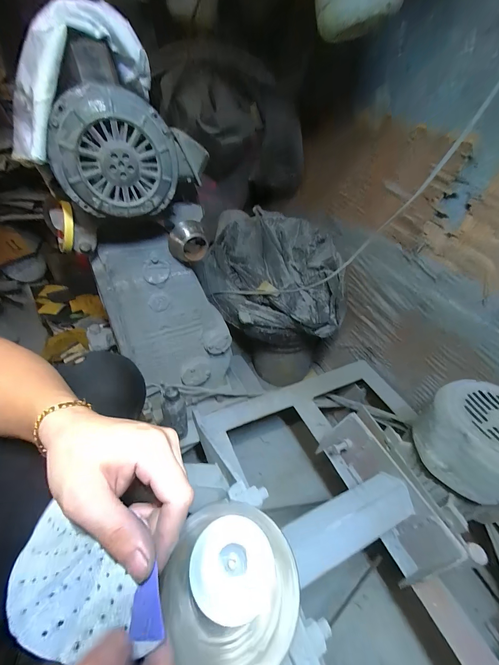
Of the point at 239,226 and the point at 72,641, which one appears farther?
the point at 239,226

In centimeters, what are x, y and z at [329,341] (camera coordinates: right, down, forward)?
(28.9, 3.2, 102.8)

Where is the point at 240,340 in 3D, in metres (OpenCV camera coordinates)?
(-0.030, 0.029, 0.965)

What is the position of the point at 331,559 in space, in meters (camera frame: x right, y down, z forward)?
(0.134, 0.374, 0.468)

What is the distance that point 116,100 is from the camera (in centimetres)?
35.7

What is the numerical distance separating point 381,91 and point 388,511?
99.4 cm

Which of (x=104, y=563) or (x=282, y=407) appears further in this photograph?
(x=282, y=407)

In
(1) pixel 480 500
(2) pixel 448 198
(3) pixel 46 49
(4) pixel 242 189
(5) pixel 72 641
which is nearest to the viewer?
(5) pixel 72 641

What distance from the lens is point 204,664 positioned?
0.24 m

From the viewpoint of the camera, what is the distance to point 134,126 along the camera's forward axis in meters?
0.38

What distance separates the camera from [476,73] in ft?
1.94

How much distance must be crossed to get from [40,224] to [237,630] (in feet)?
3.56

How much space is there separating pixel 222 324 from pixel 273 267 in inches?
9.99

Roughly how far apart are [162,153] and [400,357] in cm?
77.4

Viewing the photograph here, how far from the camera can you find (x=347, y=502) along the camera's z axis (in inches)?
20.49

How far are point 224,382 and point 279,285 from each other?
35.5 cm

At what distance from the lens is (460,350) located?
26.85 inches

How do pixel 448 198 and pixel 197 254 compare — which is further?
pixel 448 198

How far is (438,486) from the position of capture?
1.706 ft

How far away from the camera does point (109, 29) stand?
1.145 ft

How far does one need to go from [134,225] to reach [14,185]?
1.480 ft

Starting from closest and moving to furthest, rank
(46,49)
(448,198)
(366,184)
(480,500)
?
(46,49), (480,500), (448,198), (366,184)

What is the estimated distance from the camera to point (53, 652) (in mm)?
147
